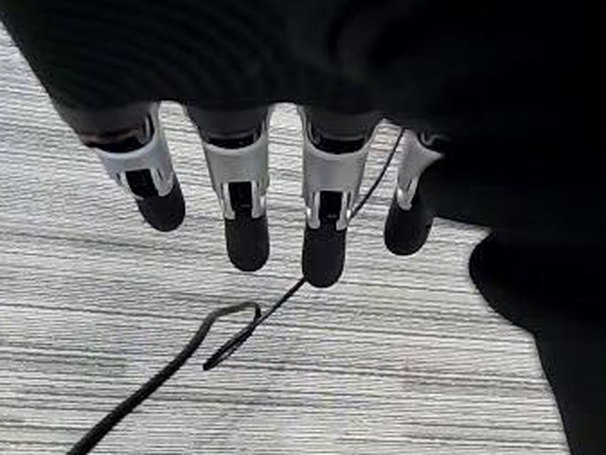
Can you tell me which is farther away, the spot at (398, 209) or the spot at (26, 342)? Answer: spot at (26, 342)
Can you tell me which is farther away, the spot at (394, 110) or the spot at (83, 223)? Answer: spot at (83, 223)
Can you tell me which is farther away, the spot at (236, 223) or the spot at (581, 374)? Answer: spot at (236, 223)
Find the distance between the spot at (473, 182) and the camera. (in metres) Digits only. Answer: 0.072
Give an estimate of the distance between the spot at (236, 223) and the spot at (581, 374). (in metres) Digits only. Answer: 0.130
